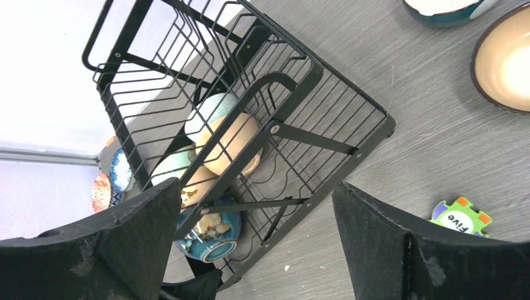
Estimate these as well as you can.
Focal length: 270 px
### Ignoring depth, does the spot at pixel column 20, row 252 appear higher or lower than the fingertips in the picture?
Lower

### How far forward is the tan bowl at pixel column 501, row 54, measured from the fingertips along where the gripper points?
Approx. 16 cm

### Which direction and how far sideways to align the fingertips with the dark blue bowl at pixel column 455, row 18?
Right: 22 cm

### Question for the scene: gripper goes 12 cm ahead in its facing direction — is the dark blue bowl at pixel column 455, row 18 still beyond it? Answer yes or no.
Yes

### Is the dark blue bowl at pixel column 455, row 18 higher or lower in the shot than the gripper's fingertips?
Higher

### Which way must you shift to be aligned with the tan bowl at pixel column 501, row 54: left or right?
Right

